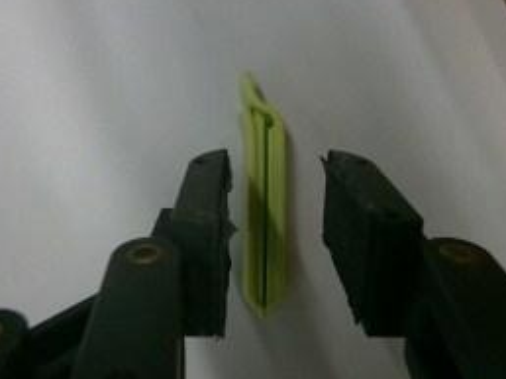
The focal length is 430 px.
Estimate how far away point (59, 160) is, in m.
0.12
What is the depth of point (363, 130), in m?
0.14
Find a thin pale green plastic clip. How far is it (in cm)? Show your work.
Pixel: (265, 258)
Opposite edges: (263, 102), (265, 314)
Size in pixels = √((265 - 263)² + (314 - 102)²) = 212 px
Actual size ≈ 6.1 cm
Distance from the camera = focal length × actual size / size in pixels = 430 × 6.1 / 212 = 12.4 cm
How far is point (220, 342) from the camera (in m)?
0.12
